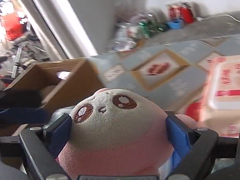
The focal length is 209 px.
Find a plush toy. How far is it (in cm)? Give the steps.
Location: (106, 119)
Edges: (70, 134), (167, 130)
Apparent size = sqrt((167 - 70)**2 + (134 - 130)**2) = 97 px
Physical size ~ 5.9 cm
Depth = focal length * physical size / apparent size = 209 * 5.9 / 97 = 12.7 cm
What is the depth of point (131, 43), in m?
1.935
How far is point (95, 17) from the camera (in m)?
1.891
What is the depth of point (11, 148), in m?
0.081
